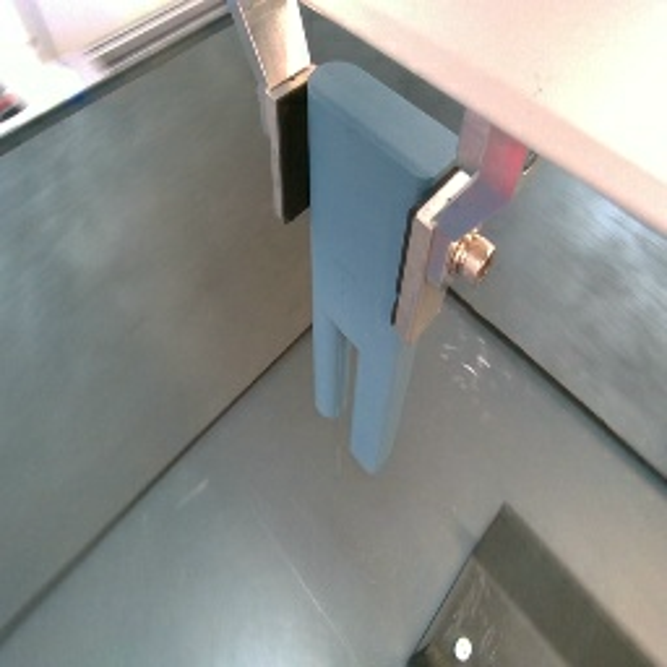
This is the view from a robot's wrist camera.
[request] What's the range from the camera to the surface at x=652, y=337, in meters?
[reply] 0.330 meters
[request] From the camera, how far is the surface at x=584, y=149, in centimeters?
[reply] 6.7 centimeters
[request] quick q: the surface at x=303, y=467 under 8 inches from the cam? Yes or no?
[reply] No
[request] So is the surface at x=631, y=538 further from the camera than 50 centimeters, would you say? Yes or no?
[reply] No
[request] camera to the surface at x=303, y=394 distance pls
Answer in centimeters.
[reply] 37.6 centimeters
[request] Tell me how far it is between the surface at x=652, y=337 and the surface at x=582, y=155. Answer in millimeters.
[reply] 346 millimeters
